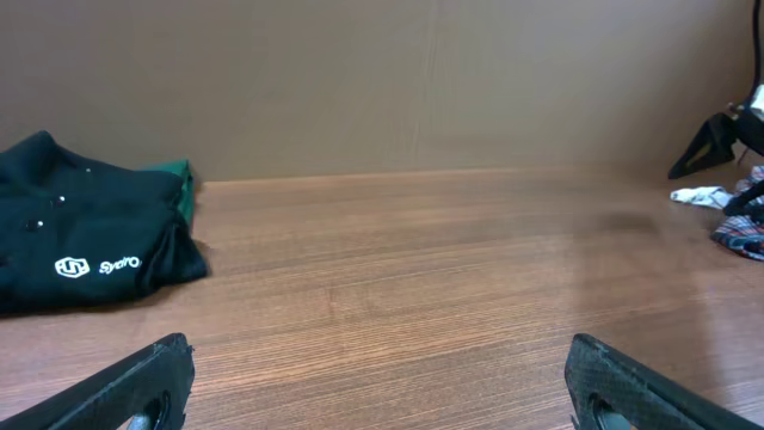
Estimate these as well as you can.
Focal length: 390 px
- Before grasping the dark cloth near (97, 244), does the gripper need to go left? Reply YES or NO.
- YES
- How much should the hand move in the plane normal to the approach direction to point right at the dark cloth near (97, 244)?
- The in-plane displacement from the gripper axis to the dark cloth near (97, 244) amounts to 0.261 m to the left and 0.105 m down.
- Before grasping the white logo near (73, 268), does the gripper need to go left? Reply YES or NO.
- YES
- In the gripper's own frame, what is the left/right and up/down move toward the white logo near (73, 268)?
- It's 0.267 m to the left and 0.113 m down.
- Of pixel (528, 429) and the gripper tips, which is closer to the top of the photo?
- The gripper tips are closer to the top edge than pixel (528, 429).
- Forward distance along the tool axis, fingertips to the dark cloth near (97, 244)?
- 0.232 m in the pointing direction.
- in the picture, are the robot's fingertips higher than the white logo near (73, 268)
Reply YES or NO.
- NO.
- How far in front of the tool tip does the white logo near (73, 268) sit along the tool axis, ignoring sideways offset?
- 0.205 m in the pointing direction.
